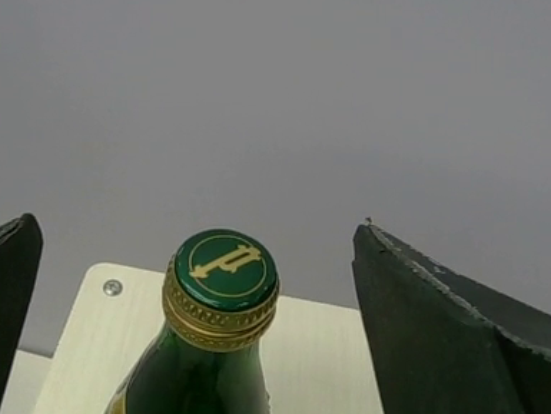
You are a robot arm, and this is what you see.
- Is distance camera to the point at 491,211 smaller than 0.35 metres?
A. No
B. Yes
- A. No
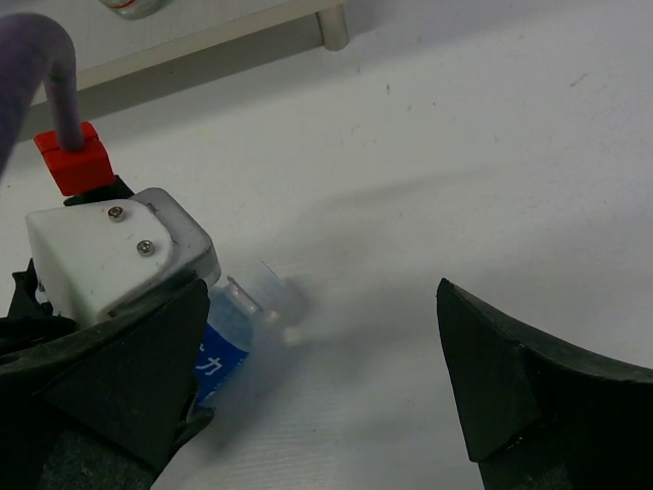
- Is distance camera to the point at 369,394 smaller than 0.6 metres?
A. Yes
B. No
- A. Yes
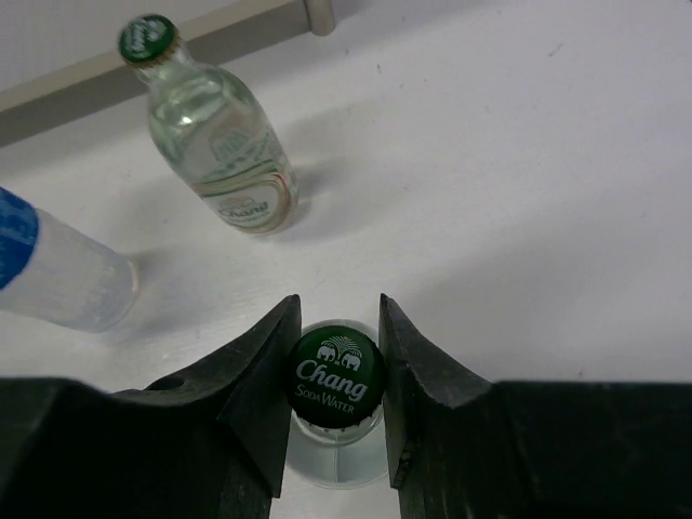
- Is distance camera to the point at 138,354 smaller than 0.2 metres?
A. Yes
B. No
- B. No
